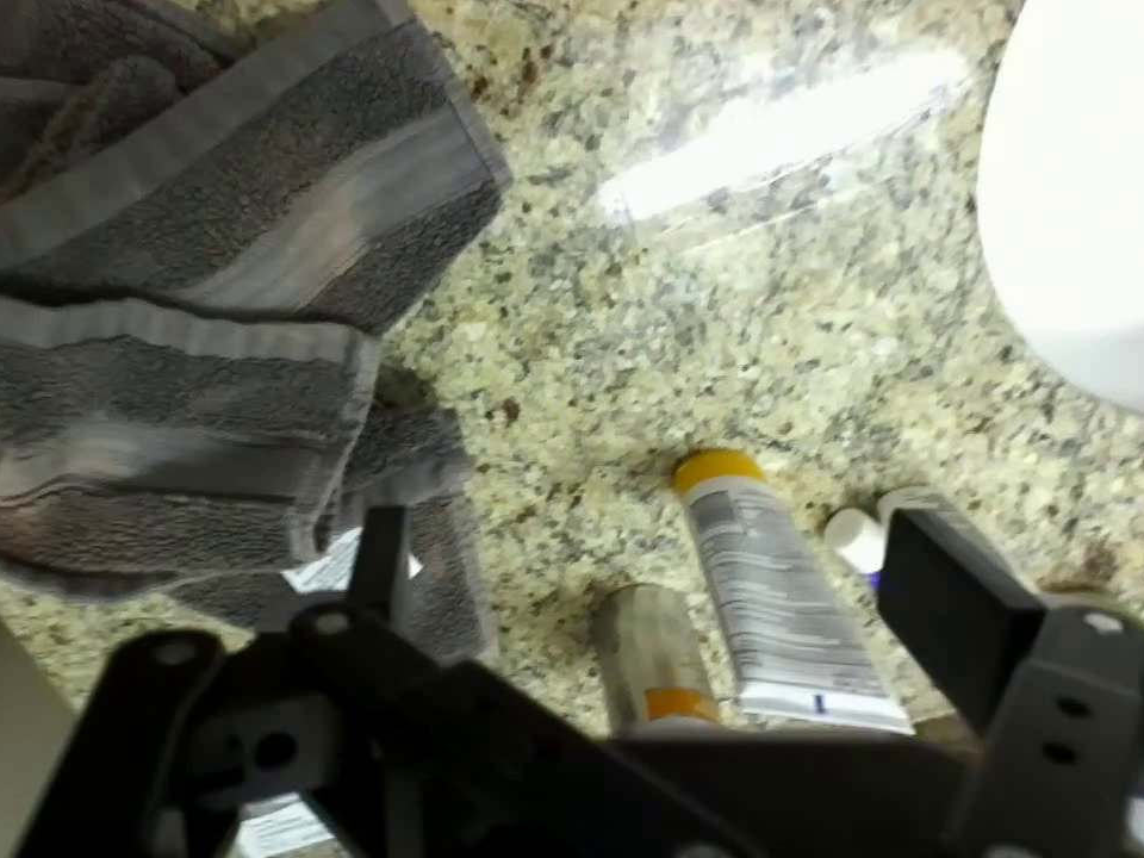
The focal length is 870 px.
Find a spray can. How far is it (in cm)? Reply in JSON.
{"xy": [651, 642], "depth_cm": 42.8}
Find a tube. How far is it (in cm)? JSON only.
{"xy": [775, 586], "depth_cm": 34.7}
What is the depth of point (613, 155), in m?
0.370
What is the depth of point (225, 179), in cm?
31.2
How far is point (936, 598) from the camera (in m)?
0.142
